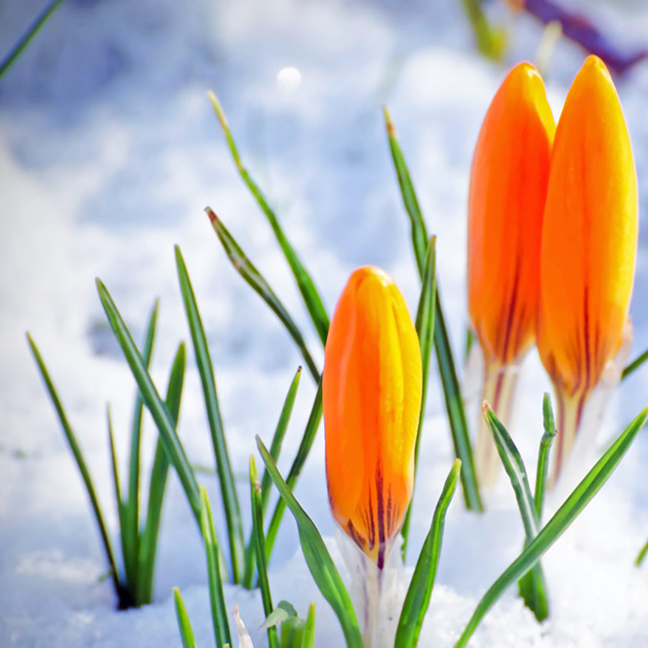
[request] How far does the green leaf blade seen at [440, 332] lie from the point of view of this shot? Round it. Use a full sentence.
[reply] From the lens, the green leaf blade seen at [440, 332] is about 0.15 m away.
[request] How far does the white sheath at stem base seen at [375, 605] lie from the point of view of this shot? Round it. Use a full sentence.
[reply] From the lens, the white sheath at stem base seen at [375, 605] is about 0.13 m away.
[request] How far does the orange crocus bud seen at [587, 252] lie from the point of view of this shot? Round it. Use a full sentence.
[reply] From the lens, the orange crocus bud seen at [587, 252] is about 0.13 m away.
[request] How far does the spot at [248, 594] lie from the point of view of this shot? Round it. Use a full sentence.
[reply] From the lens, the spot at [248, 594] is about 0.15 m away.
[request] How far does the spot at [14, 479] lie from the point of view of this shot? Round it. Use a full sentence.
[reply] From the lens, the spot at [14, 479] is about 0.18 m away.
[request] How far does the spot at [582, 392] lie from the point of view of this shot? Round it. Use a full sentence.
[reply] From the lens, the spot at [582, 392] is about 0.15 m away.
